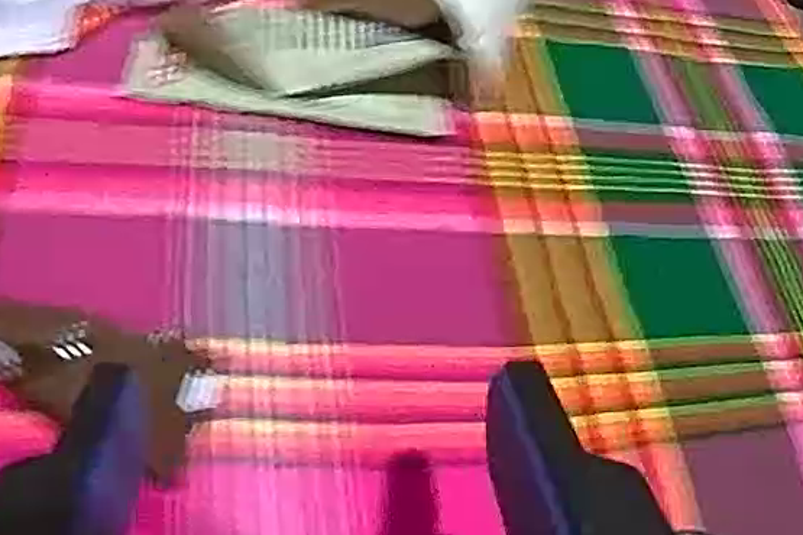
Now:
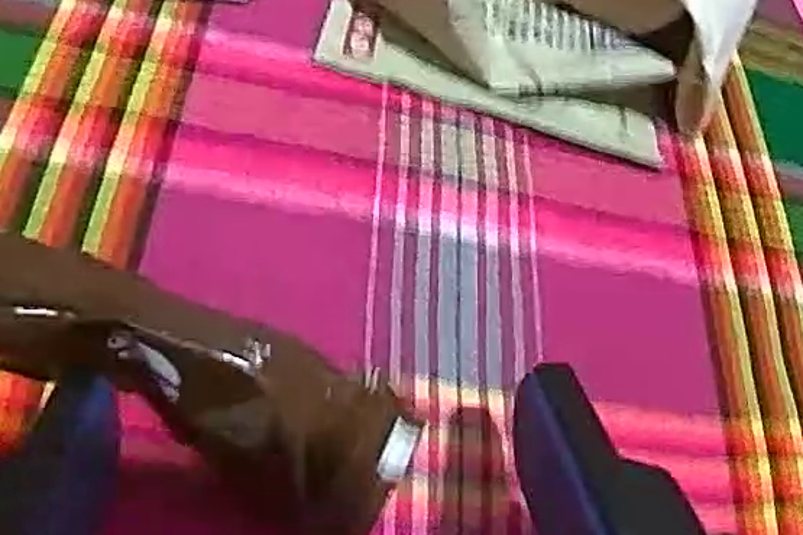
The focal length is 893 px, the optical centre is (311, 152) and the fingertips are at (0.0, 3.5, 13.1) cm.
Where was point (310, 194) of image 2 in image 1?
[130, 203]
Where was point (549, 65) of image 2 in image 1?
[330, 66]
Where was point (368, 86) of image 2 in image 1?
[172, 108]
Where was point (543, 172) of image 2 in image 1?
[335, 157]
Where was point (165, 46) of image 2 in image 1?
out of view
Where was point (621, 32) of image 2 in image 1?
[399, 27]
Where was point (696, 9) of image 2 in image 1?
out of view
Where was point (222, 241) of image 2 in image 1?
[54, 251]
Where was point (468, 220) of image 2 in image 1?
[271, 207]
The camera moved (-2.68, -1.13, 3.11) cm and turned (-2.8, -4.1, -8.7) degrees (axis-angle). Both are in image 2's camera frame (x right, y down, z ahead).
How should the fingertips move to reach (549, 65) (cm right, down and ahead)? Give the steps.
Match in image 1: (330, 66)
Lens distortion: small
With the camera's turn undone = (330, 66) rotated by (2.8, 4.1, 8.7) degrees = (410, 30)
Disparity in x = 410 - 549 = -139 px
Pixels from centre = 410 - 311 = 99 px
Depth = (focal length * move right - pixels from centre * move ahead) / disparity = (893 * (-2.68) - 99 * 3.11) / (-139) = (-2393.24 - 307.89) / (-139) = -2701.13 / (-139) = 19.4 cm
Right of the camera = (x - centre x) * depth / focal length = (549 - 311) * 19.4 / 893 = 5.2 cm
Down from the camera = (y - centre y) * depth / focal length = (65 - 152) * 19.4 / 893 = -1.9 cm
Offset = (right, down, depth) - fingertips = (5.2, -1.9, 19.4) - (0.0, 3.5, 13.1) = (5.2, -5.4, 6.3) cm
If I closed now, would that point be between the fingertips? no
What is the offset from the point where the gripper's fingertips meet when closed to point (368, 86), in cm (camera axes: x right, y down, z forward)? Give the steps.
Match in image 1: (172, 108)
Lens distortion: small
With the camera's turn undone = (172, 108) rotated by (2.8, 4.1, 8.7) degrees = (248, 49)
Disparity in x = 248 - 368 = -120 px
Pixels from centre = 248 - 311 = -63 px
Depth = (focal length * move right - pixels from centre * move ahead) / disparity = (893 * (-2.68) - (-63) * 3.11) / (-120) = (-2393.24 - (-195.93)) / (-120) = -2197.31 / (-120) = 18.3 cm
Right of the camera = (x - centre x) * depth / focal length = (368 - 311) * 18.3 / 893 = 1.2 cm
Down from the camera = (y - centre y) * depth / focal length = (86 - 152) * 18.3 / 893 = -1.4 cm
Offset = (right, down, depth) - fingertips = (1.2, -1.4, 18.3) - (0.0, 3.5, 13.1) = (1.2, -4.9, 5.2) cm
If I closed now, would that point be between the fingertips? no
